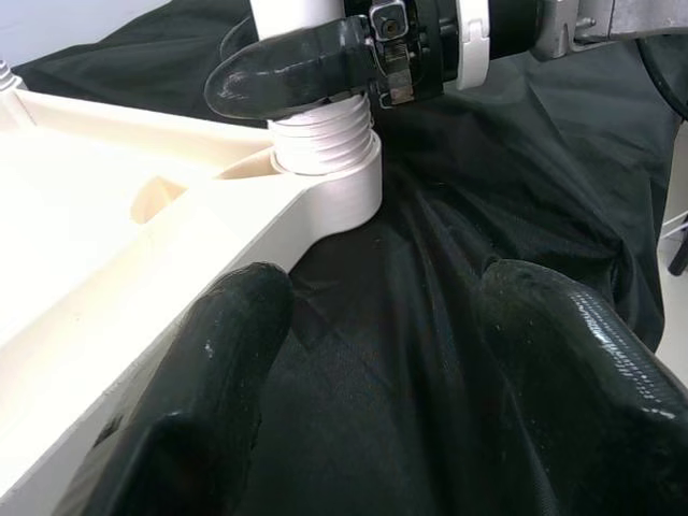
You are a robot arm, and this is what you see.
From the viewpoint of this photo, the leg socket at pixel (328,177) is 200 millimeters away.
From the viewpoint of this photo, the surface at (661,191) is 234 millimeters away.
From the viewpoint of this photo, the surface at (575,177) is 229 millimeters away.
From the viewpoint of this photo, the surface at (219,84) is 173 millimeters away.
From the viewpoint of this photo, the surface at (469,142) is 264 millimeters away.
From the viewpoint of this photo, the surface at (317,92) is 171 millimeters away.
